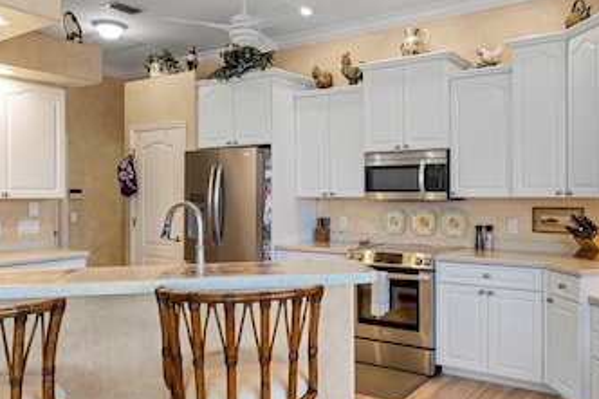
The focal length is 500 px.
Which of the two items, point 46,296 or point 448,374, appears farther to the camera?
point 448,374

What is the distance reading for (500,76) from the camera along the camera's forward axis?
12.4 feet

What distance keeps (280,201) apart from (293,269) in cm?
273

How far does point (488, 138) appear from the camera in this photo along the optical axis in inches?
151

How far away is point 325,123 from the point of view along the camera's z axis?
15.8 ft

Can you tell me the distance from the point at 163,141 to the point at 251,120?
42.5 inches

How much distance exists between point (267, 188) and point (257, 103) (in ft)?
2.68

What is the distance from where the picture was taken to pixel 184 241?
5.05m

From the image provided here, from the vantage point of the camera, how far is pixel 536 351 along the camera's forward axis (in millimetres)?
3378

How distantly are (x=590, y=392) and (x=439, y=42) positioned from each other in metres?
3.07

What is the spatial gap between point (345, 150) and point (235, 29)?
156cm

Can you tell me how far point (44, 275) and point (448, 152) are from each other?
10.0 feet

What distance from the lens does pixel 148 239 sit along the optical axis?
17.8 feet

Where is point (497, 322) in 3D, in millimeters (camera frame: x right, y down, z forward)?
(1460, 902, 3556)

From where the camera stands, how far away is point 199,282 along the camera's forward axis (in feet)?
6.27

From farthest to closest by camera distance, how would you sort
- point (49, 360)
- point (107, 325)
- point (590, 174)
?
point (590, 174) > point (107, 325) > point (49, 360)

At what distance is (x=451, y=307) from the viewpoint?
3.76m

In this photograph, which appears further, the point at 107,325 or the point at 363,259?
the point at 363,259

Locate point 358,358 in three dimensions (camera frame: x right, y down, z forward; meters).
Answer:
(0.52, 1.35, 4.27)

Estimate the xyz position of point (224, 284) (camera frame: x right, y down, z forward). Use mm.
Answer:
(-268, 318, 1939)

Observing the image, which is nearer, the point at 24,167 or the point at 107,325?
the point at 107,325

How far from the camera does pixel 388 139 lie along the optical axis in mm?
4350

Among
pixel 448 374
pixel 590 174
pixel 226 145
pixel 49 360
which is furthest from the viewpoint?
pixel 226 145
